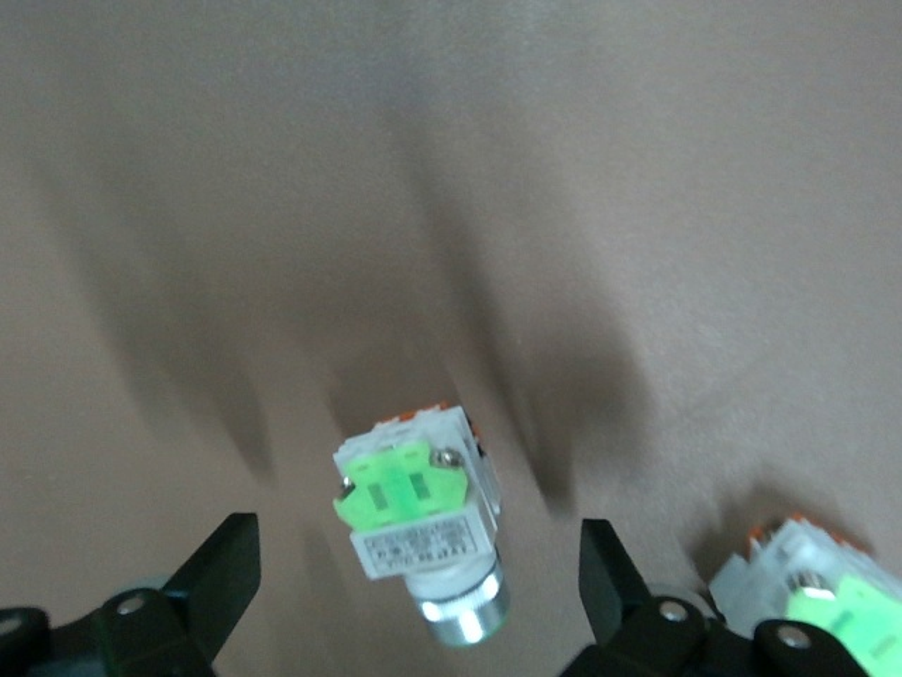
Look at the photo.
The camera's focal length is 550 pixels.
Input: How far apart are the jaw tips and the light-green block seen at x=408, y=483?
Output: 1.6 inches
